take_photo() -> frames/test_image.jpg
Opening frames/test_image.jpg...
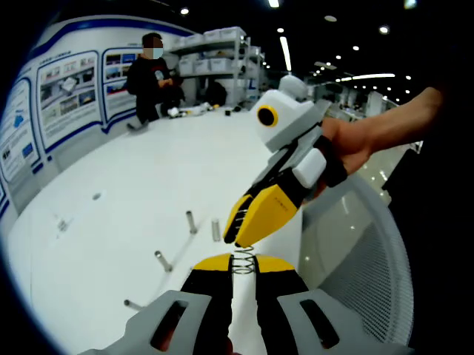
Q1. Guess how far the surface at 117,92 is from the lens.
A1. about 4.8 ft

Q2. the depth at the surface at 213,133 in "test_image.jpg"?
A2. about 2.8 ft

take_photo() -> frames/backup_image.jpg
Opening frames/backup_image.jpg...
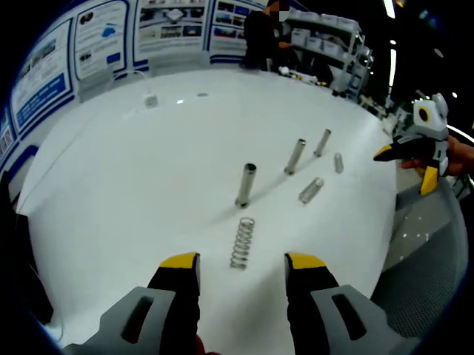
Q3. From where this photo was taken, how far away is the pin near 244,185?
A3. about 0.5 ft

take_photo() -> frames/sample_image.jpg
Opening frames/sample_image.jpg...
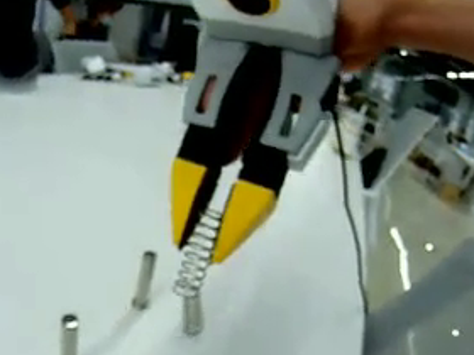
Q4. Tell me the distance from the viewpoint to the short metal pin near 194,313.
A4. about 1.0 ft

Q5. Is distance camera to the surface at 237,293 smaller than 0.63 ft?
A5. no

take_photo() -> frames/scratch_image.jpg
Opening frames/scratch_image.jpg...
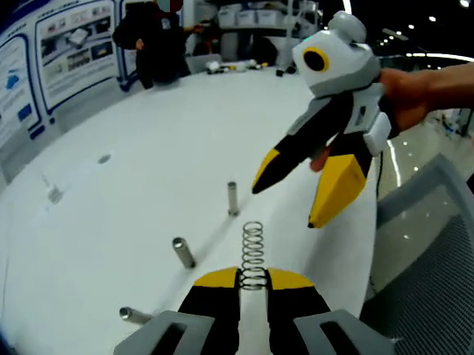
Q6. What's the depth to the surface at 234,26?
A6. about 6.3 ft

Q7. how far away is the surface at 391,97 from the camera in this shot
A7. about 0.4 ft

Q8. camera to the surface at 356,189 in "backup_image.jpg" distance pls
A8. about 0.8 ft

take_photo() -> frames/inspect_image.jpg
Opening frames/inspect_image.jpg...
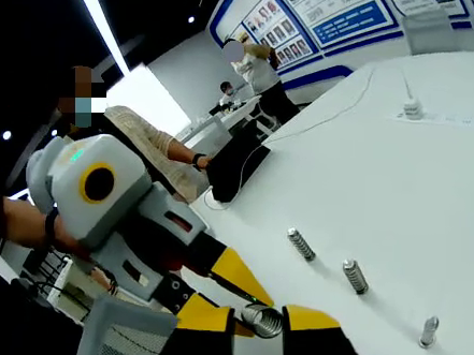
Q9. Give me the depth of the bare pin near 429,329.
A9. about 0.3 ft

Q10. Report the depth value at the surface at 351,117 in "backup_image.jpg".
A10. about 2.0 ft

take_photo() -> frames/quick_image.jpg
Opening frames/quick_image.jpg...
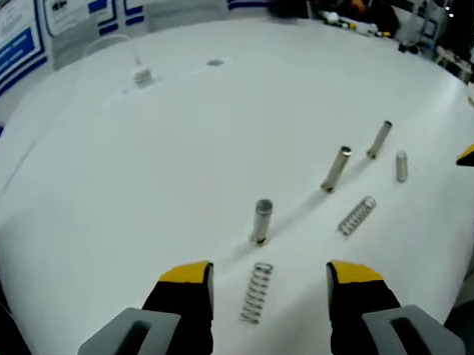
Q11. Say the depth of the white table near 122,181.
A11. about 0.8 ft

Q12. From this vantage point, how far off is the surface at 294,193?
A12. about 0.7 ft

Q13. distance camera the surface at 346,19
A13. about 3.0 ft

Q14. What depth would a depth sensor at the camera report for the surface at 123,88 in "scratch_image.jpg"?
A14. about 5.6 ft

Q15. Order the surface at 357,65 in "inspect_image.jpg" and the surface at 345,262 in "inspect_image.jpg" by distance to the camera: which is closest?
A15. the surface at 345,262 in "inspect_image.jpg"

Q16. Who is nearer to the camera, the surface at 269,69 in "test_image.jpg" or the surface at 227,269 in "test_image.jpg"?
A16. the surface at 227,269 in "test_image.jpg"

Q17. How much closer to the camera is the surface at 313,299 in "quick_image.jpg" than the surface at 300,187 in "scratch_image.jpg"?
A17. 0.5 ft

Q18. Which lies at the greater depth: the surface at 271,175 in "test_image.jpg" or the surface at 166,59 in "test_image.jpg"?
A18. the surface at 166,59 in "test_image.jpg"

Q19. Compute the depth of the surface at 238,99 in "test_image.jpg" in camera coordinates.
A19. about 7.1 ft

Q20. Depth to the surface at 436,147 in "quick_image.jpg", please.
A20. about 0.9 ft

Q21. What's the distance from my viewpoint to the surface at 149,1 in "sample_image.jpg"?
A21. about 7.9 ft

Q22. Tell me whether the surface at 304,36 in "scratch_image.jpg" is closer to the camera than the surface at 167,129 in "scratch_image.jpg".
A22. no

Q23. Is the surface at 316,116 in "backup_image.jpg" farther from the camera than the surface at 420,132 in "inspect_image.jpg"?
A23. yes

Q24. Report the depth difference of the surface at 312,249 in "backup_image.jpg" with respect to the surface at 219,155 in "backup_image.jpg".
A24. about -0.3 ft

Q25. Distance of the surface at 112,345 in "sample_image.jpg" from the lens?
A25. about 0.8 ft

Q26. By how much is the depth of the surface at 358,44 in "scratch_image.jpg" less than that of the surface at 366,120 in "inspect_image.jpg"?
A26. 1.2 ft

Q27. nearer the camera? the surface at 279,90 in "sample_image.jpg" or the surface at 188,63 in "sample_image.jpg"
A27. the surface at 279,90 in "sample_image.jpg"

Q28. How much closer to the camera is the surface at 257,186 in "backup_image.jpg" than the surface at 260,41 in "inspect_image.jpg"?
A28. 9.9 ft

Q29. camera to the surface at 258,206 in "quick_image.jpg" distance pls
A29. about 0.5 ft

